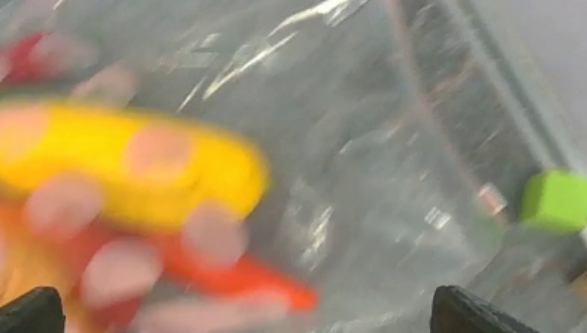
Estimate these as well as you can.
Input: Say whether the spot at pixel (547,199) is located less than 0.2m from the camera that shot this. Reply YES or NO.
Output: NO
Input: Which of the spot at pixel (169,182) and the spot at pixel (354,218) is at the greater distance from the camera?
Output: spot at pixel (354,218)
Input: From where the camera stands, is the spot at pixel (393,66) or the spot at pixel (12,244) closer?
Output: spot at pixel (12,244)
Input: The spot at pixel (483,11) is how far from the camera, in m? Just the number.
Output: 0.37
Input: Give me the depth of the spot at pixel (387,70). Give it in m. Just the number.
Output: 0.36
